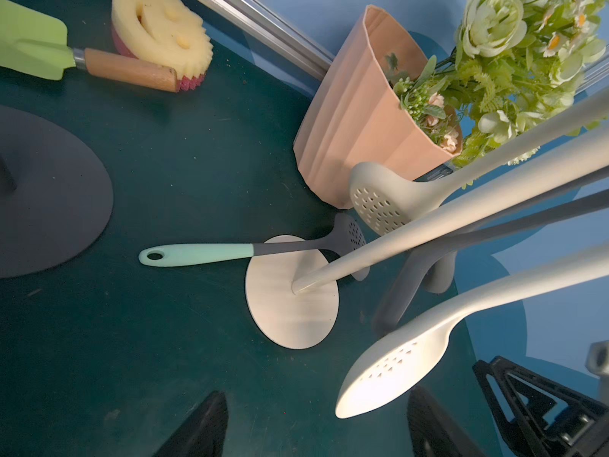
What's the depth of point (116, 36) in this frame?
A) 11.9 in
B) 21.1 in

A

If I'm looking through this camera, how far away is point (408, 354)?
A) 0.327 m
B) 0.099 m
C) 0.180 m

C

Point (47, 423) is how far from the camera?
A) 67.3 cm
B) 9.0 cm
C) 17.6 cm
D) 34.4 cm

C

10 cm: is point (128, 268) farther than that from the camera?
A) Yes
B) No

A

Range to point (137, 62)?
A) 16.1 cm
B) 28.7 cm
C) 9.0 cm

B

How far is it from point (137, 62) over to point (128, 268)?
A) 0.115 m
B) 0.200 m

B

